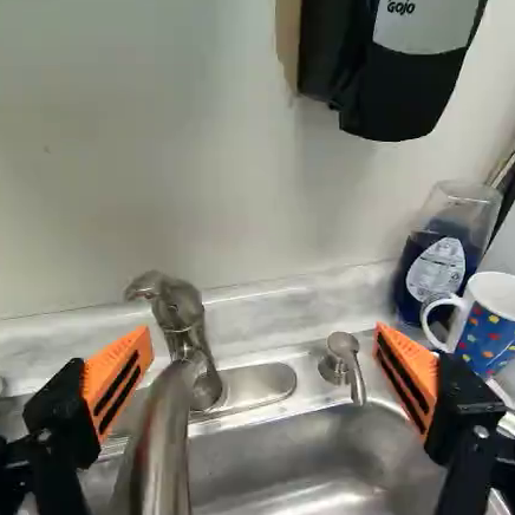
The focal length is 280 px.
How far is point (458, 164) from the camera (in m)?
0.37
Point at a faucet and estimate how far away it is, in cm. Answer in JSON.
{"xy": [162, 444], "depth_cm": 15.0}
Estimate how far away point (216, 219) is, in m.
0.35
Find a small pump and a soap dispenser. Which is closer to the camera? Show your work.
Small pump: at (344, 362), depth ≈ 37.5 cm
Soap dispenser: at (396, 60), depth ≈ 19.8 cm
Compare the depths: 19.8 < 37.5
Closer to the camera: soap dispenser
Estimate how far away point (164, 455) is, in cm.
14.7
